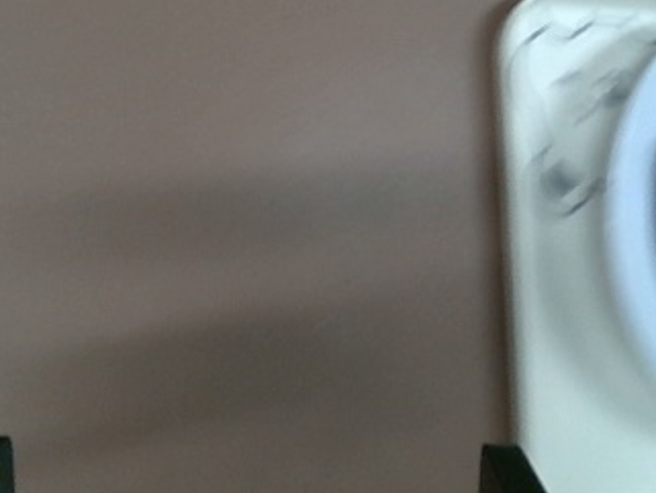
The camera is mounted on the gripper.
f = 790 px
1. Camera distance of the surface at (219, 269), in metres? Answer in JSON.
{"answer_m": 0.33}
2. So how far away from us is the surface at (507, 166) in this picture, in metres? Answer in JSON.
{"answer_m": 0.39}
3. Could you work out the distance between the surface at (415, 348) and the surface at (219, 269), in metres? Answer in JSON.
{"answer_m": 0.10}
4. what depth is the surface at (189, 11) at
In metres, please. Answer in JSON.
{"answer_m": 0.32}
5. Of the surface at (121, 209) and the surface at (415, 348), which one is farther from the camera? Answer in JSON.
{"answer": "surface at (415, 348)"}
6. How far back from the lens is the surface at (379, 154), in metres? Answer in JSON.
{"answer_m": 0.36}
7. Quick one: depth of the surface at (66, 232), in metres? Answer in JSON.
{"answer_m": 0.31}
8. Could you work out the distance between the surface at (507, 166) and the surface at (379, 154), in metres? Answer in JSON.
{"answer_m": 0.07}
